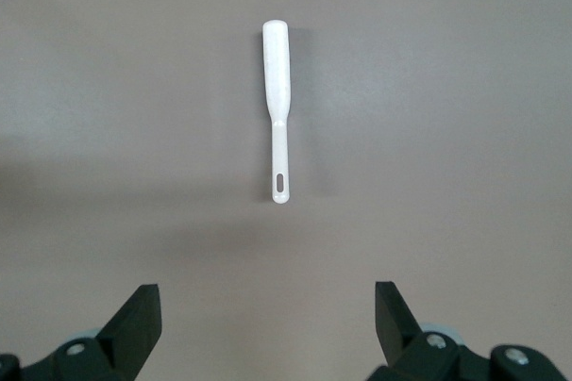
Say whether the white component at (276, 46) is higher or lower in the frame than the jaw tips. higher
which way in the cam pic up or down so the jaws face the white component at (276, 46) up
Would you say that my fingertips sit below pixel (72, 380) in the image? no
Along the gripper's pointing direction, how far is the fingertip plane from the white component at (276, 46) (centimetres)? 41
